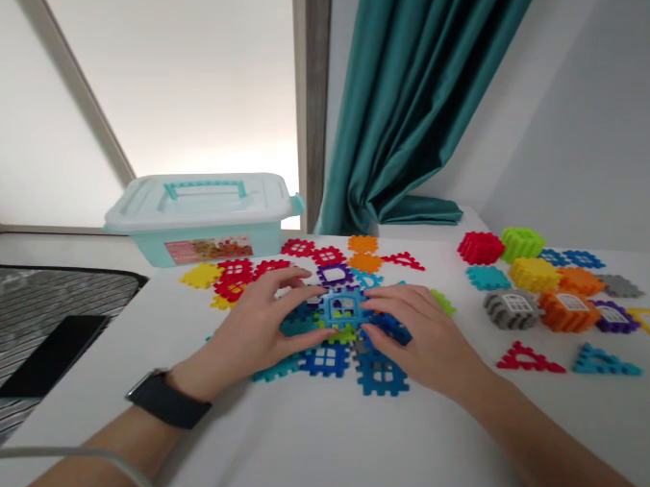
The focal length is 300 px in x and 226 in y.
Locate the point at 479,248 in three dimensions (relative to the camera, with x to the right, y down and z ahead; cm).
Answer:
(25.6, 1.0, 49.0)

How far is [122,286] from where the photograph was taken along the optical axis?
68.3 centimetres

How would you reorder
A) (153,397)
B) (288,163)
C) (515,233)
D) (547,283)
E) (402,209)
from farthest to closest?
(288,163)
(402,209)
(515,233)
(547,283)
(153,397)

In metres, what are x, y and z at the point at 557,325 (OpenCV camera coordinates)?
(0.305, 0.139, 0.401)

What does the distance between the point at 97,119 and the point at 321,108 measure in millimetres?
803

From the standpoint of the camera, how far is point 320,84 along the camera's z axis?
0.812m

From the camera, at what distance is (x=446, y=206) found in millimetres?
1117

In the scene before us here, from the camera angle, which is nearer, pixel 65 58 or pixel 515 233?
pixel 515 233

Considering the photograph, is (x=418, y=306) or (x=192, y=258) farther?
(x=192, y=258)

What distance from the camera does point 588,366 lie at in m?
0.365

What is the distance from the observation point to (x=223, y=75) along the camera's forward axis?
41.66 inches

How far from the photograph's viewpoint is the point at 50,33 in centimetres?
77.1

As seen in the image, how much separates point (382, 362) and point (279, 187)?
1.173 ft

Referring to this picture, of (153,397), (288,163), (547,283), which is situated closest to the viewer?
(153,397)

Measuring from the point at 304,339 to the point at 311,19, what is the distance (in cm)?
95.1

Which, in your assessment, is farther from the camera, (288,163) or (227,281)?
(288,163)

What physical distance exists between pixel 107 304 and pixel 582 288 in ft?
2.759

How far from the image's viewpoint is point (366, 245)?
0.544 metres

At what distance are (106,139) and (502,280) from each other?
1389 mm

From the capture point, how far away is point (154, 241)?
0.435 meters

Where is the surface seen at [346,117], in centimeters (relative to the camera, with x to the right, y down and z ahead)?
(6.0, -45.8, 76.1)

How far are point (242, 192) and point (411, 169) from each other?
0.616m

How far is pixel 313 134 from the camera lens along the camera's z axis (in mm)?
940
